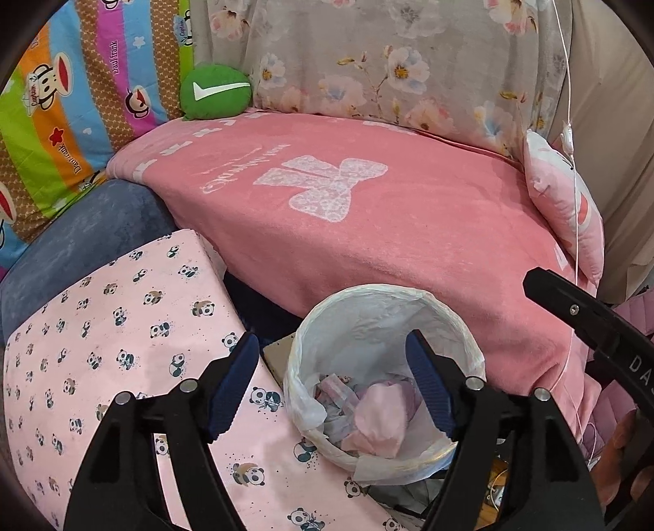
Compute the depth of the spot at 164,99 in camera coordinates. Depth: 30.1 in.
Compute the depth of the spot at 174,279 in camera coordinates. Depth: 14.1 in.
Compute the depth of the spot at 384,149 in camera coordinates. Depth: 24.9 in.
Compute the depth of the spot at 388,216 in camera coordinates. Depth: 16.6 in.
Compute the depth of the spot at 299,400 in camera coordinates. Depth: 9.1 in.
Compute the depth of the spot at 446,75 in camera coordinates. Depth: 22.6 in.
